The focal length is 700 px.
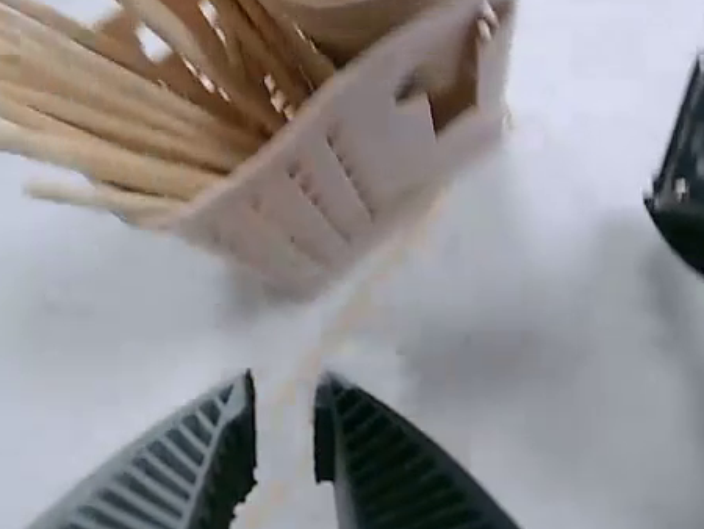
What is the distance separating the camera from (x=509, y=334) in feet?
1.036

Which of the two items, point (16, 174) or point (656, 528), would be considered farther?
point (16, 174)

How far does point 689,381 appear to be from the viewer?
298mm

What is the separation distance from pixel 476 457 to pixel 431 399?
3.0 cm

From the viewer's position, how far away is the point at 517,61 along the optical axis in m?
0.341

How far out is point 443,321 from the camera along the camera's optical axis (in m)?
0.324

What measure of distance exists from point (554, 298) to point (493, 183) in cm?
6.0

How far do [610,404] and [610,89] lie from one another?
5.49 inches

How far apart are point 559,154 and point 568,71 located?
1.59 inches

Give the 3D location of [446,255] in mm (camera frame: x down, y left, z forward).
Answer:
(-4, -44, 331)

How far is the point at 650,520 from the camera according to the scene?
0.291m

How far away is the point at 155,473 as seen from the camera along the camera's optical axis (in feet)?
0.328

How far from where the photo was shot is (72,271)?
1.203 ft

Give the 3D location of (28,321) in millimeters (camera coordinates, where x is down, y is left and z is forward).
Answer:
(31, 173, 368)

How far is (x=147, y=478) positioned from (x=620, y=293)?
255 mm

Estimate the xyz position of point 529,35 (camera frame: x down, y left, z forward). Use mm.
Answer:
(-109, -84, 342)

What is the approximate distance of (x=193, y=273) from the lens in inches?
13.84

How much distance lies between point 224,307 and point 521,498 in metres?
0.159

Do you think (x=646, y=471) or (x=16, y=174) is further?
(x=16, y=174)

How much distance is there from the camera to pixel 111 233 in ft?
1.199
